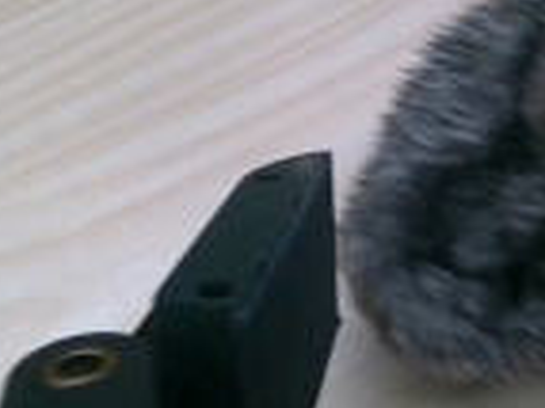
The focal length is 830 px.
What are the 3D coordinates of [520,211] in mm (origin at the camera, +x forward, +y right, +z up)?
(136, 42, -1)

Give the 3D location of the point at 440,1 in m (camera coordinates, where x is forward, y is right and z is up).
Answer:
(0.215, 0.044, 0.054)

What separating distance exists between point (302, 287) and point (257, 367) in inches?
0.65

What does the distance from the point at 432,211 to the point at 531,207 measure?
17 millimetres

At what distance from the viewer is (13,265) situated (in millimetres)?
195

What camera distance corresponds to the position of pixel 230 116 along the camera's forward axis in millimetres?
206

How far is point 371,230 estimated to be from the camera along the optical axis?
0.479 ft

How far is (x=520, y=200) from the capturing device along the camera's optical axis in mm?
136

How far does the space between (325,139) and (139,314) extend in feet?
0.186

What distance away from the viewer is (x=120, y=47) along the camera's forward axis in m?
0.222

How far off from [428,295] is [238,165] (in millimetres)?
68

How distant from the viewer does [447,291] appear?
144 millimetres

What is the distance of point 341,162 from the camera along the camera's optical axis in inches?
7.64

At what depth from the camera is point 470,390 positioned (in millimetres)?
162

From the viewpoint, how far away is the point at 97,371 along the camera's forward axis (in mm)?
75

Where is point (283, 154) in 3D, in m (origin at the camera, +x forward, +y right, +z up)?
(0.198, 0.003, 0.012)
